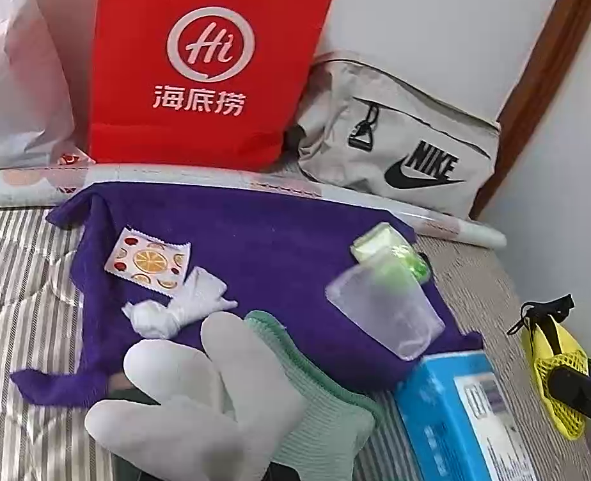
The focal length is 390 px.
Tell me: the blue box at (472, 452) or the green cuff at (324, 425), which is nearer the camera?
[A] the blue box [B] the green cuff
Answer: [B] the green cuff
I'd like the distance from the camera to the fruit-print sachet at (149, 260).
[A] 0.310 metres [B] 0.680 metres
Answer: [A] 0.310 metres
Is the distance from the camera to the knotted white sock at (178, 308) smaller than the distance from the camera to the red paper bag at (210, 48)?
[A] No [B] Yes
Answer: [B] Yes
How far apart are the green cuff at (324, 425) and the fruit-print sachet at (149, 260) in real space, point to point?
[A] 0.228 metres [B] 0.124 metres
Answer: [A] 0.228 metres
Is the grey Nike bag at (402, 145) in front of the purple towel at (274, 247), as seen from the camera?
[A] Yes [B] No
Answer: [B] No
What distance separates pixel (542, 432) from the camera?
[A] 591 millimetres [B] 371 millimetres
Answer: [B] 371 millimetres
